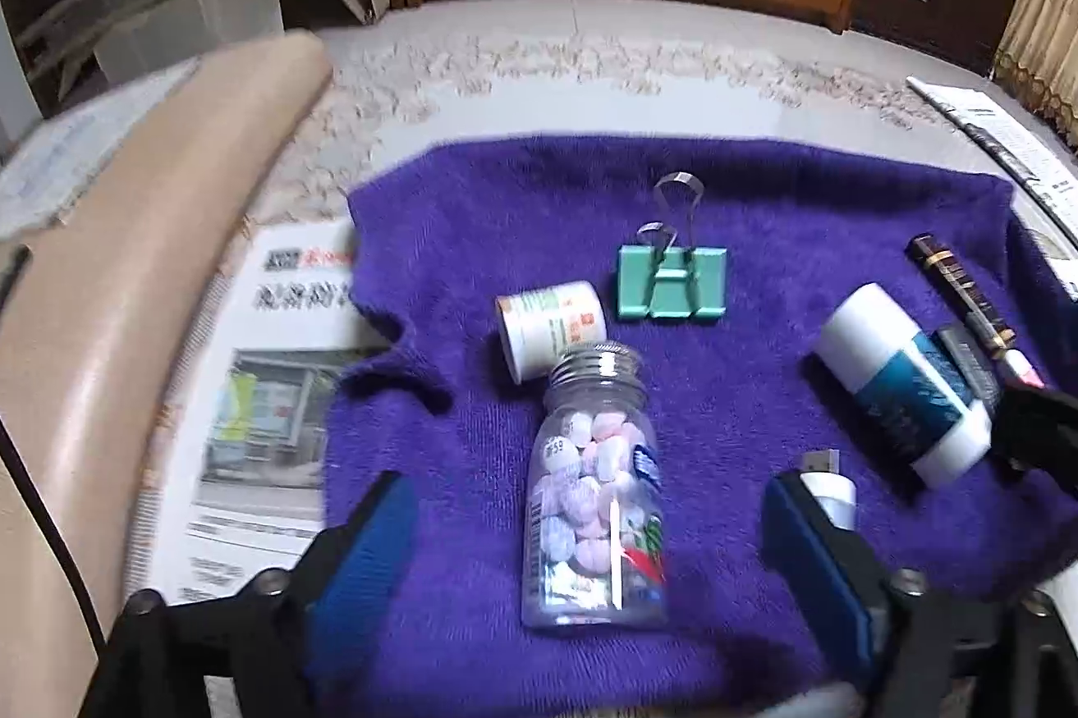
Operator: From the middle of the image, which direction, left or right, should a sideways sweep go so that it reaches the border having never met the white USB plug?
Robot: Left
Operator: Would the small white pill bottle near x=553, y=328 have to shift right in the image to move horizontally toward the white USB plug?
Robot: Yes
